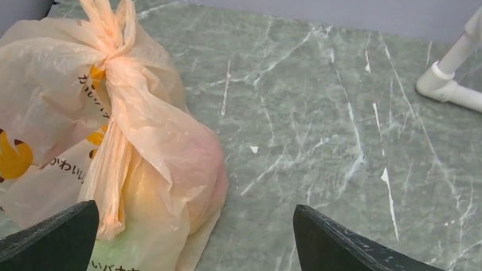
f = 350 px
Determine the left-right offset of the green tint near (119,244) from the fingertips. Give it in centimeters. Reply in plain English. -> Centering the tool tip on the green tint near (119,244) calls for a sideways translation of 7.3 centimetres left.
Advance the TCP 21 centimetres along its approach direction: would it remain short of the pinkish bulge near (202,156)? Reply YES or NO. -> NO
how much to nudge the hand left or right for the bag near (87,136)
Give it in centimeters. Reply in plain English. -> The left/right gap between the gripper fingers and the bag near (87,136) measures 12.0 centimetres left.
In gripper-forward terms, how far away is the bag near (87,136) from the tips, in centimeters? Reply in plain English. -> Moving straight along its axis, the tool tip reaches the level of the bag near (87,136) after 16.7 centimetres.
Would a 4 centimetres advance of the TCP along its approach vector fall short of the green tint near (119,244)? Reply YES or NO. -> YES
With a tolerance of 5 centimetres, is the gripper pointed at the pinkish bulge near (202,156)? Reply YES or NO. -> NO
